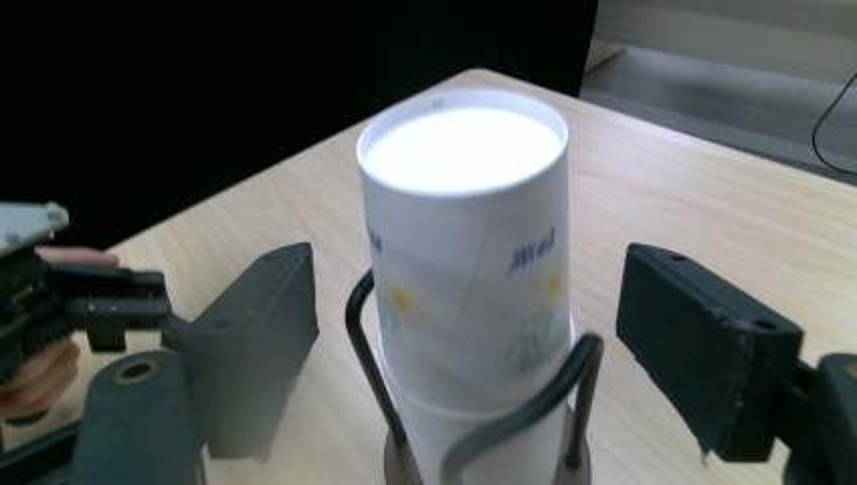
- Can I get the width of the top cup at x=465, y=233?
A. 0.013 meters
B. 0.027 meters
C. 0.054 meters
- C.
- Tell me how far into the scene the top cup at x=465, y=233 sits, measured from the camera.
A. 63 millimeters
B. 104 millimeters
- B.
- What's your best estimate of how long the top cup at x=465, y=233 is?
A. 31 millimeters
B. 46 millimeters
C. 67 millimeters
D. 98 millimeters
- D.
